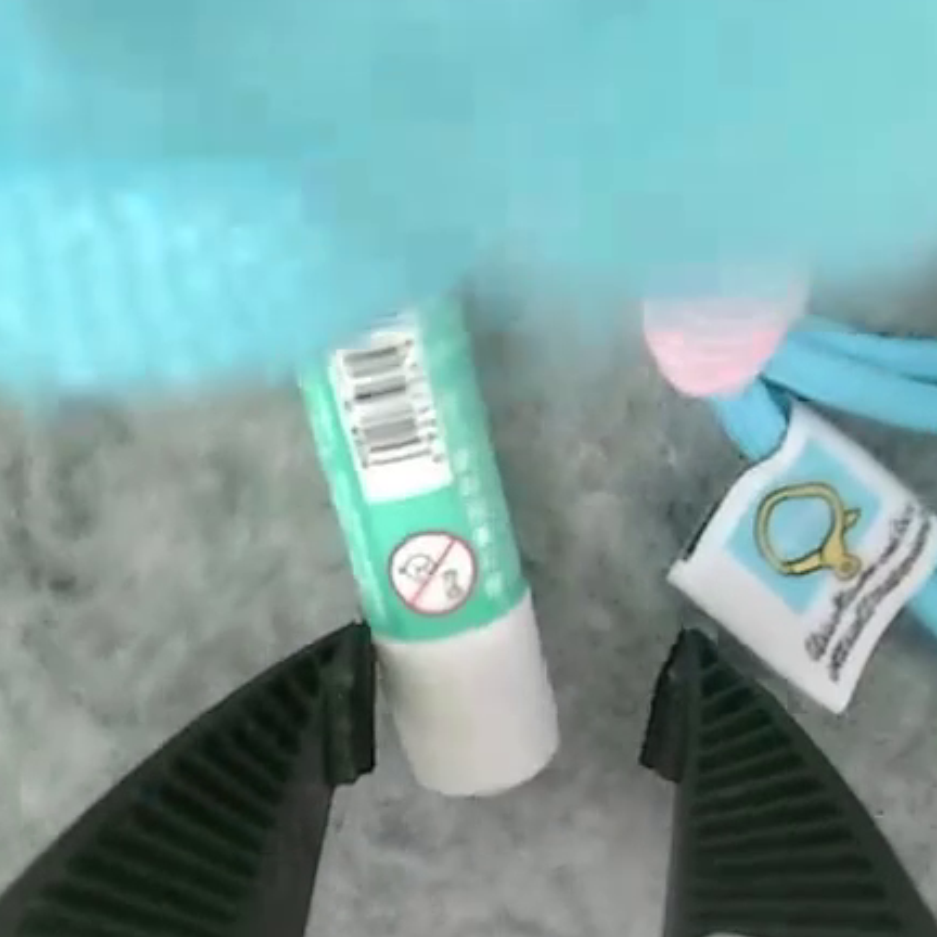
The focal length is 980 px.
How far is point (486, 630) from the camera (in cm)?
11.9
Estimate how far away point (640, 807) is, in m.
0.141
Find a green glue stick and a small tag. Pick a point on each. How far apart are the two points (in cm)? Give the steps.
Green glue stick: at (400, 419), depth ≈ 11.2 cm
Small tag: at (818, 547), depth ≈ 12.6 cm
Gap in the image plane ≈ 5.5 cm
Depth gap = 12.6 − 11.2 = 1.4 cm
Total distance = √(gap in the image plane² + depth gap²) = √(5.5² + 1.4²) = 5.7 cm
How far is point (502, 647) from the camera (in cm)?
12.0
